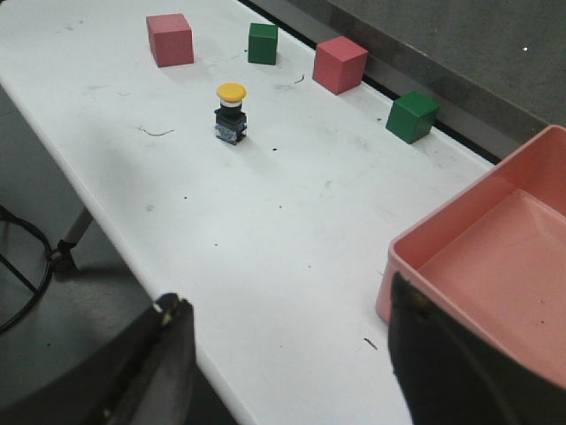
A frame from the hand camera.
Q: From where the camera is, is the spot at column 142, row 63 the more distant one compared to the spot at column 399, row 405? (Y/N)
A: Y
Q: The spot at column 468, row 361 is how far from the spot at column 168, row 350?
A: 6.0 centimeters
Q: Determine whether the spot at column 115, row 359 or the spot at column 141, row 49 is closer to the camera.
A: the spot at column 115, row 359
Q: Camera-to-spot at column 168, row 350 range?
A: 9.5 centimeters
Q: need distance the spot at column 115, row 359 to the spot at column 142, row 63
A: 72.0 centimeters
